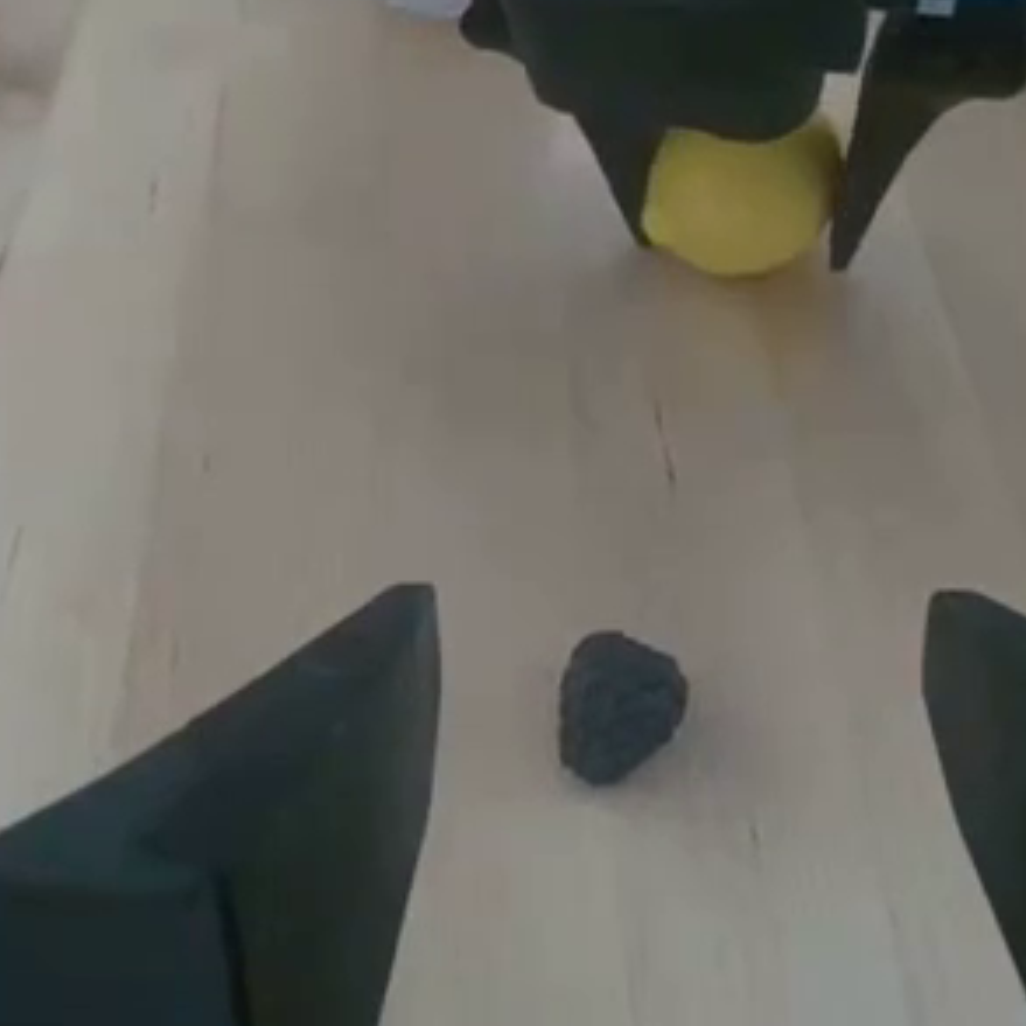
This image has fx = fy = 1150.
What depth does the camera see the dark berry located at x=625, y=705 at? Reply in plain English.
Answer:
The depth of the dark berry located at x=625, y=705 is 20.8 cm.
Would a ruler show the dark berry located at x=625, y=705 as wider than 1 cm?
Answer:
Yep.
